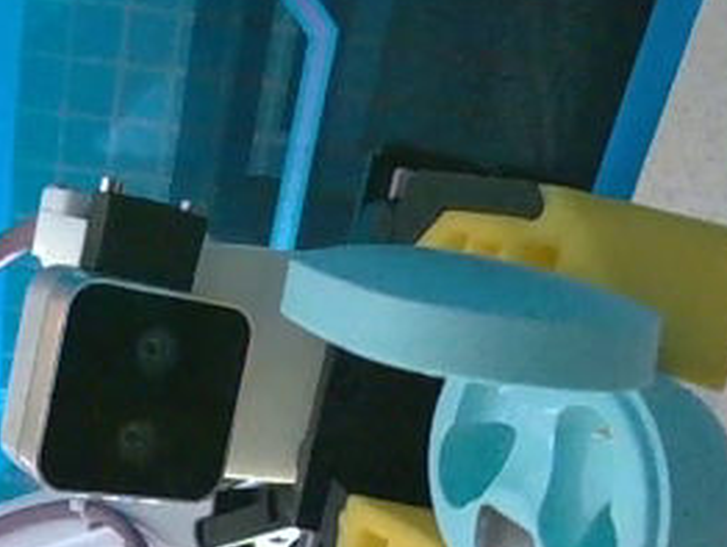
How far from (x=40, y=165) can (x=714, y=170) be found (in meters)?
0.429

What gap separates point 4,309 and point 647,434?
712 mm

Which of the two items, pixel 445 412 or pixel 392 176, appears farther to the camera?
pixel 392 176

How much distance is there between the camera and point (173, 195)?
2.542 ft

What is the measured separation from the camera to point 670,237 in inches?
6.83

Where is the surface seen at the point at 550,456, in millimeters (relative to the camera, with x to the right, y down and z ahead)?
(26, 26, 155)

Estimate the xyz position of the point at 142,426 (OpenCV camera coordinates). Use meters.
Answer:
(-0.042, 0.029, 0.204)

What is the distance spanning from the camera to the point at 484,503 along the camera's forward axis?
0.547 ft

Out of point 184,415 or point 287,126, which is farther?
point 287,126

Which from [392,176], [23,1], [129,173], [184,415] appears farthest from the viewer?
[129,173]

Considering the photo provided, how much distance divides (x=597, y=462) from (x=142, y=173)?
2.128 feet

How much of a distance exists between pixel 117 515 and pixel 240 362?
0.224 m

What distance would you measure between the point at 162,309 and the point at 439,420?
0.188 ft

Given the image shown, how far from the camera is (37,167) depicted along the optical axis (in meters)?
0.746

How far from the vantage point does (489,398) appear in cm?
17.4

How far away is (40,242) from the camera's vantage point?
237 millimetres

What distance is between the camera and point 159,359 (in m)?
0.205

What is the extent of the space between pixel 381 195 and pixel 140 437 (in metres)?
0.074

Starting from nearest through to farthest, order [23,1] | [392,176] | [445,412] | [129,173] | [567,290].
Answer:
[567,290], [445,412], [392,176], [23,1], [129,173]

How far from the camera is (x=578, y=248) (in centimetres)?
16.9

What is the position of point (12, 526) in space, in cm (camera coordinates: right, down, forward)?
(-14.8, 10.6, 43.6)

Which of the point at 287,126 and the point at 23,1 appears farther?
the point at 287,126

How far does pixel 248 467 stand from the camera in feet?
0.769
